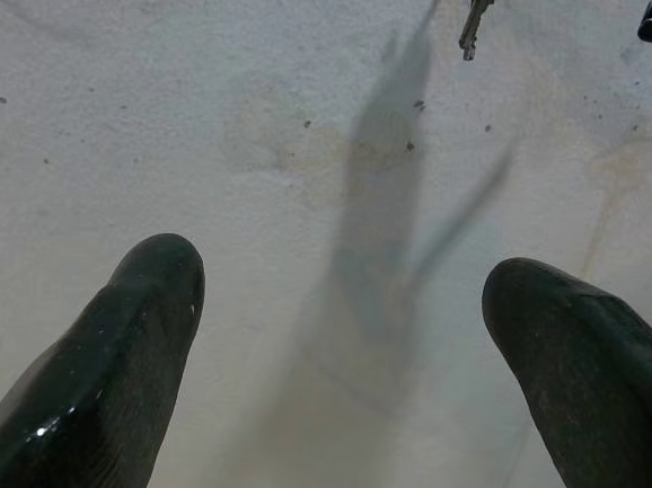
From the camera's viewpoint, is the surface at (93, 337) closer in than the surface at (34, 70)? yes
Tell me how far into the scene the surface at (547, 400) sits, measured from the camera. 8.0 cm
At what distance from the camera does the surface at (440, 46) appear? 25.0 cm
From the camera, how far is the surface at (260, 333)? 32.3 cm
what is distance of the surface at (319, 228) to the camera 29.2 cm
